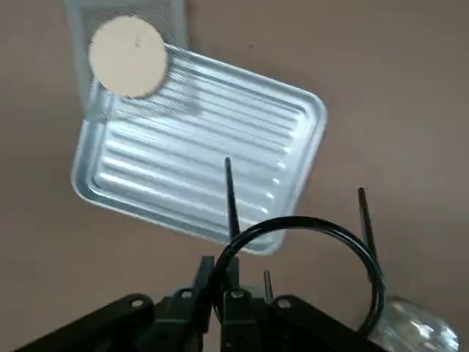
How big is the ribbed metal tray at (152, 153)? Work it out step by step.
Physical size ≈ 26.3 cm
Edge pixels: (88, 110), (305, 179)
Size in the image = √((305 - 88)² + (179 - 110)²) = 228 px
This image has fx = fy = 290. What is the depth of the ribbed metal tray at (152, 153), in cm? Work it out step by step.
Distance from the camera = focal length · physical size / size in the image = 290 · 26.3 / 228 = 33.5 cm
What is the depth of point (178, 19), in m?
0.313
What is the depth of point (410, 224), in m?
0.354
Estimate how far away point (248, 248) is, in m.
0.351
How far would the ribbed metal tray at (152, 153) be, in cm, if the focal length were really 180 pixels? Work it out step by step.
Distance from the camera = focal length · physical size / size in the image = 180 · 26.3 / 228 = 20.8 cm
